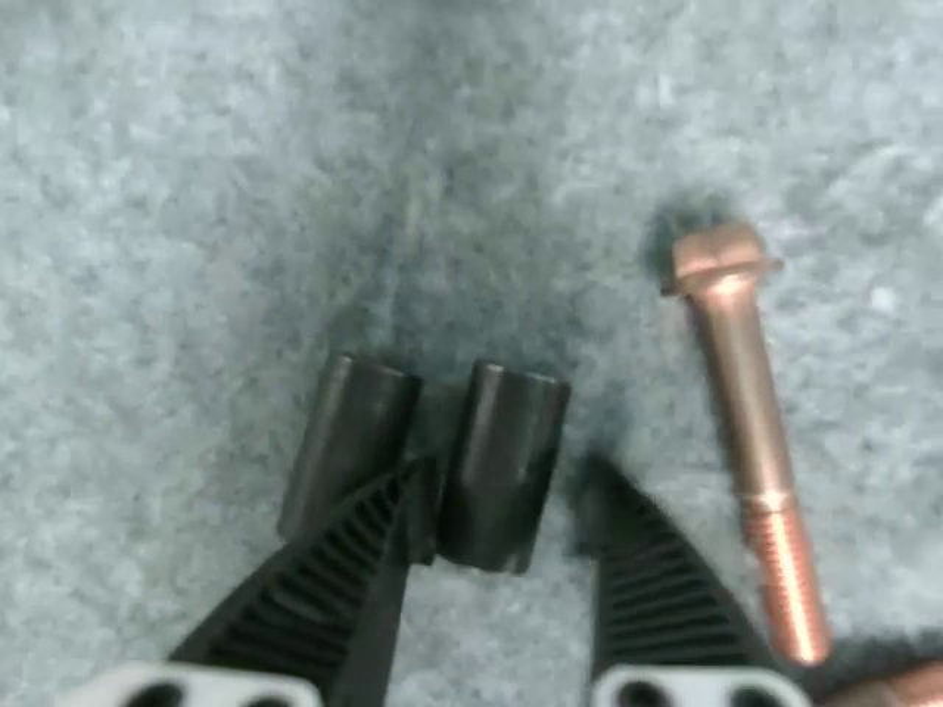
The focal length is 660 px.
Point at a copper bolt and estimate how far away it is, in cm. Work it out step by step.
Pixel: (722, 264)
Edges: (720, 226), (779, 650)
Span in pixels = √((779 − 720)² + (650 − 226)²) = 428 px
Physical span ≈ 7.5 cm
Distance from the camera = focal length × physical span ÷ span in pixels = 660 × 7.5 ÷ 428 = 11.6 cm
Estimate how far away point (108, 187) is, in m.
0.134
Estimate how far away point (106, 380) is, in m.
0.133
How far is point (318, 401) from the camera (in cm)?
11.9
